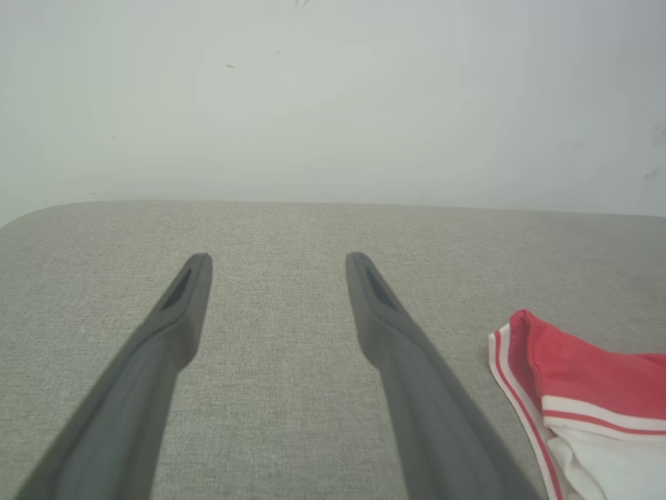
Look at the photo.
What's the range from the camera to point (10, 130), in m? 0.508 m
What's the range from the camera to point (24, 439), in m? 0.175 m
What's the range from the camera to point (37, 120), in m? 0.508 m
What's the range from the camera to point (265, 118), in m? 0.566 m
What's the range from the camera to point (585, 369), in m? 0.235 m
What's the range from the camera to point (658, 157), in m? 0.721 m
